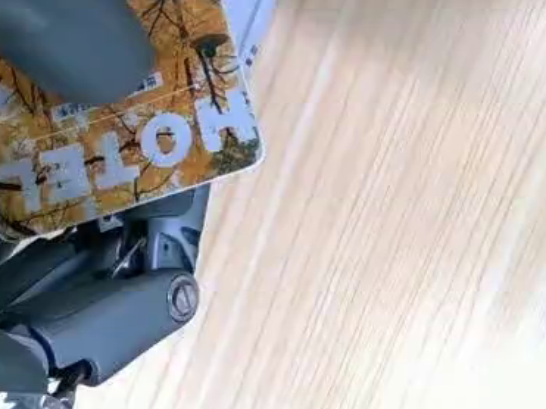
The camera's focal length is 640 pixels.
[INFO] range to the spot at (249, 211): 196 millimeters
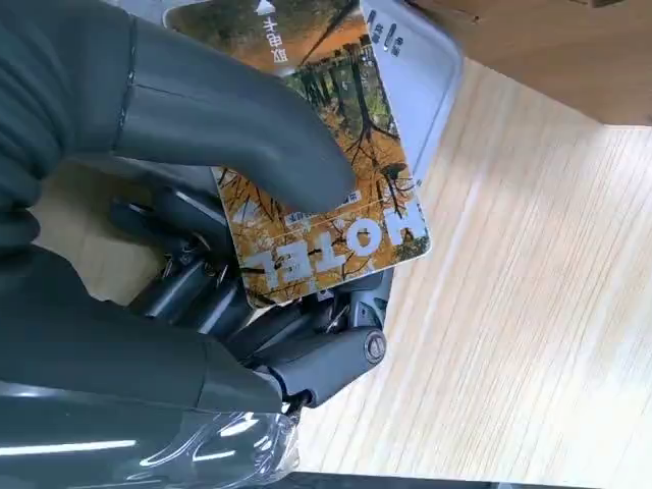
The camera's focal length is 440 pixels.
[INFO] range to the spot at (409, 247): 118 millimeters
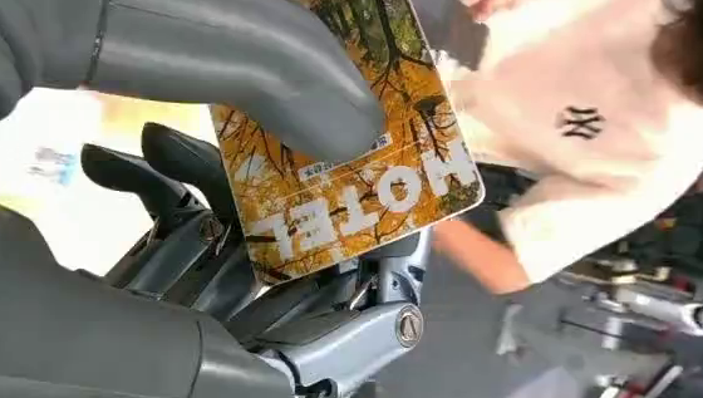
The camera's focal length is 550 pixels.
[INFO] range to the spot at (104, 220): 382 millimeters
